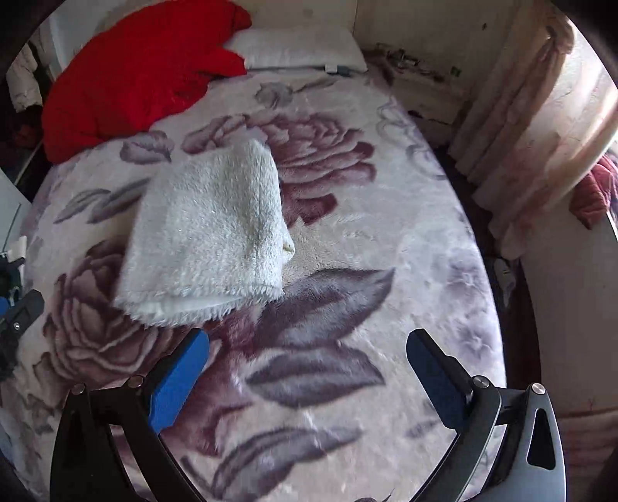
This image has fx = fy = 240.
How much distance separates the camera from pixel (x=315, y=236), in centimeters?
35.5 centimeters.
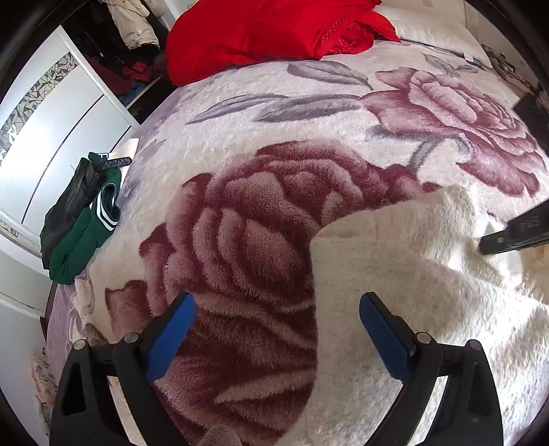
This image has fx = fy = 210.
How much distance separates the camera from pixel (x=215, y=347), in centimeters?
18.0 centimeters.
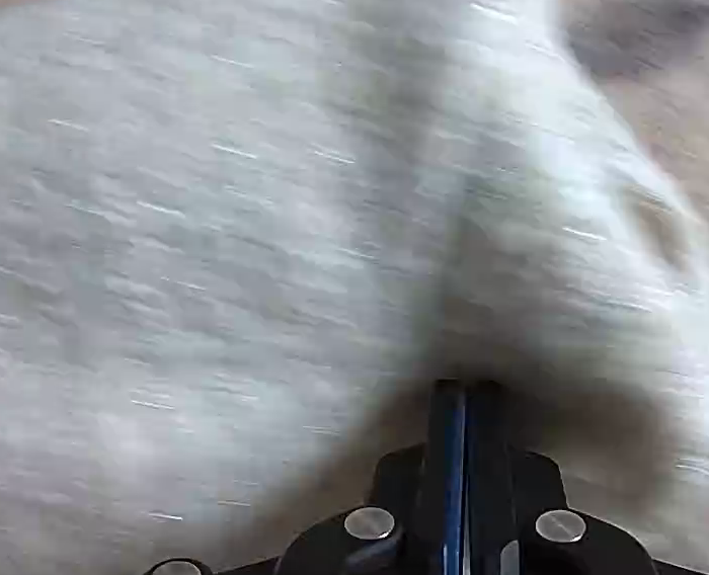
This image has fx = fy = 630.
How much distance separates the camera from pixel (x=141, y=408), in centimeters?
10.7 centimeters.
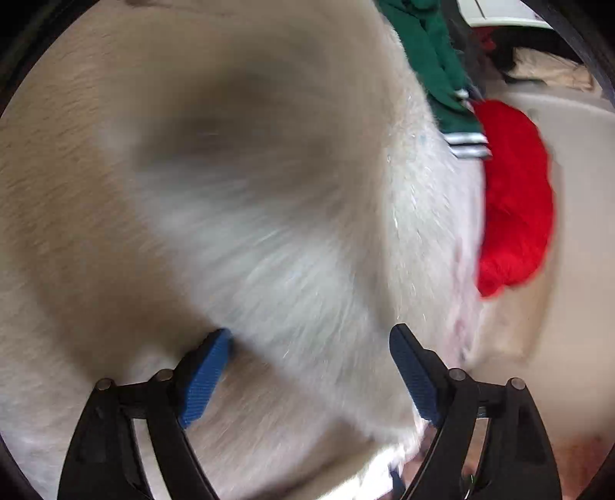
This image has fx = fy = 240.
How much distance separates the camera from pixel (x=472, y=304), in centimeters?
68.3 centimeters.
